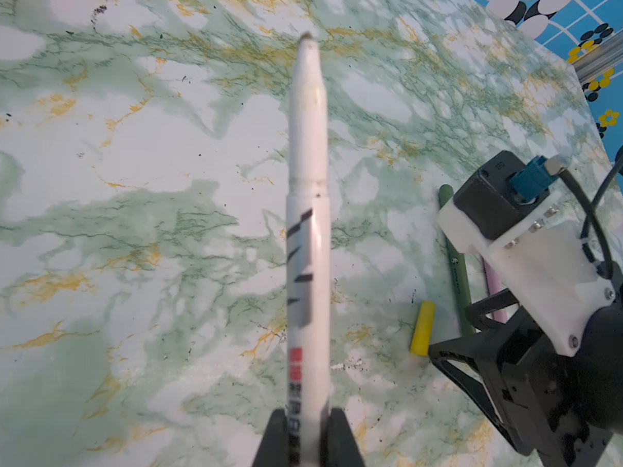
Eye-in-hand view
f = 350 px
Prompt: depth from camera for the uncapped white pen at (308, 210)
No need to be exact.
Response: 8cm

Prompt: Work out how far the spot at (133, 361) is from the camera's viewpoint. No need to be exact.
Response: 17cm

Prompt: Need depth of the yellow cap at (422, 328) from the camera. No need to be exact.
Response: 26cm

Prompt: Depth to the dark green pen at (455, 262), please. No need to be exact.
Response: 31cm

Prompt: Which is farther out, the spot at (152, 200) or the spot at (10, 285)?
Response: The spot at (152, 200)

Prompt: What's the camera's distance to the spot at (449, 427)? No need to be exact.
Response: 26cm

